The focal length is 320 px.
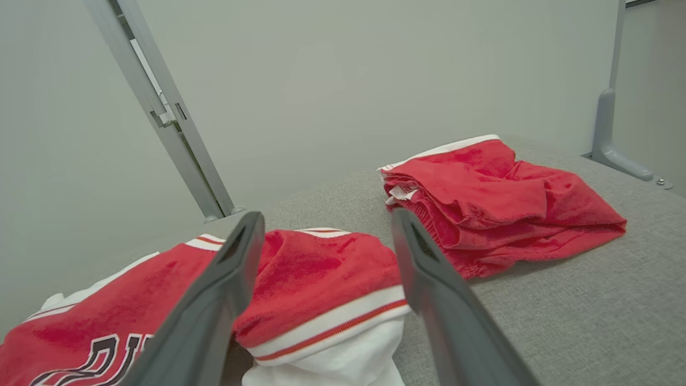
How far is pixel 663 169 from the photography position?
2.929 ft

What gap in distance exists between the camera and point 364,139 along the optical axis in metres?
0.730

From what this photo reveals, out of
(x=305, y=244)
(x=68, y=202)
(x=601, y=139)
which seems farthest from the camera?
(x=601, y=139)

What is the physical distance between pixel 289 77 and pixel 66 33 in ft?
1.357

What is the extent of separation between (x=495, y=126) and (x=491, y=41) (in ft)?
0.624

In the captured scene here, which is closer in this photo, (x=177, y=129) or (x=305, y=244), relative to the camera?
(x=305, y=244)

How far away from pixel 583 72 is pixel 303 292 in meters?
0.884

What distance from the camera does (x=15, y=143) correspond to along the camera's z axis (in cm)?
57.7

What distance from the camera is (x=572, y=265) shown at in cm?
23.9

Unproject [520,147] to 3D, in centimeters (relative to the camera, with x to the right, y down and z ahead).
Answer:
(22.5, -5.8, 42.6)

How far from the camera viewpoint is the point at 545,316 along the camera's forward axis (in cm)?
21.1

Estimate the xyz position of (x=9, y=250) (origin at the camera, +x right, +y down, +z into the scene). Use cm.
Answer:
(-78.2, 13.5, 66.3)

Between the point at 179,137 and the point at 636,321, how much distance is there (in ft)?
2.365

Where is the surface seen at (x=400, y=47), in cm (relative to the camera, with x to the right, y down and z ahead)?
(11.5, -29.4, 66.0)

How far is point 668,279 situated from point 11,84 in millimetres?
937

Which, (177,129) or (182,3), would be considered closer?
(182,3)

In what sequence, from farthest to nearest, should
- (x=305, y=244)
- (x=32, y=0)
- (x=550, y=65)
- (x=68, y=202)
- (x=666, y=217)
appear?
(x=550, y=65) → (x=68, y=202) → (x=32, y=0) → (x=666, y=217) → (x=305, y=244)

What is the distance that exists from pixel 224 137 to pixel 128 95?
198 millimetres

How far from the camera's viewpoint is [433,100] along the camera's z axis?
723 millimetres

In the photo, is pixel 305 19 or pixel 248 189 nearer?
pixel 305 19

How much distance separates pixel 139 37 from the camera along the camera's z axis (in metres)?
0.558

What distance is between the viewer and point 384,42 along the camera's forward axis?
0.649 m

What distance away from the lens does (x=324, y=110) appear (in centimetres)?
68.4
